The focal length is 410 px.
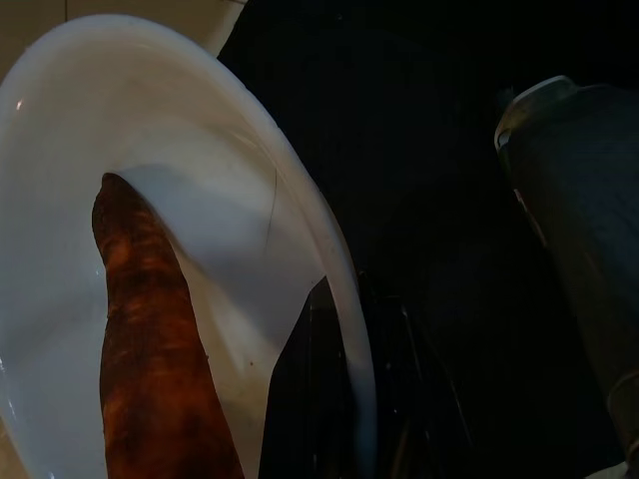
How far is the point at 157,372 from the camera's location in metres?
0.110

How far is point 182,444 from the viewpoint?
0.098m

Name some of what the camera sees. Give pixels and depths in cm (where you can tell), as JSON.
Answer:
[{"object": "white bowl", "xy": [60, 201], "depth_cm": 14.7}, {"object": "brown-orange root vegetable", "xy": [150, 359], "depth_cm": 11.3}, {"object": "dark cylinder", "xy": [578, 229]}]

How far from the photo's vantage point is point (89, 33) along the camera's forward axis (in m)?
0.089

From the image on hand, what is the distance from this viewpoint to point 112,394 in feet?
0.360

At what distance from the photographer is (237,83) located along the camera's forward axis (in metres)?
0.071

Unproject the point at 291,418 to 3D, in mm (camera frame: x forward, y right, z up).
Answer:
(65, -5, -29)

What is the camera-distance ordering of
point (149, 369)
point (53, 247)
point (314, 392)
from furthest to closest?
1. point (53, 247)
2. point (149, 369)
3. point (314, 392)

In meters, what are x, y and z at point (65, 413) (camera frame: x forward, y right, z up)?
(0.158, -0.101, -0.068)

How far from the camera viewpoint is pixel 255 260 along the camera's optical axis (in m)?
0.125

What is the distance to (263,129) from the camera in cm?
6.8

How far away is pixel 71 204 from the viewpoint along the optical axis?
5.84 inches

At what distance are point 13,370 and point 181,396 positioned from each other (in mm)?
92

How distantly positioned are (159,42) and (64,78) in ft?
0.164

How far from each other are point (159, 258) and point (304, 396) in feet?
0.280

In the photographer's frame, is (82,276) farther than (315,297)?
Yes

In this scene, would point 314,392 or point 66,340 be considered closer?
point 314,392

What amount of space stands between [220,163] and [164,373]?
0.062 metres
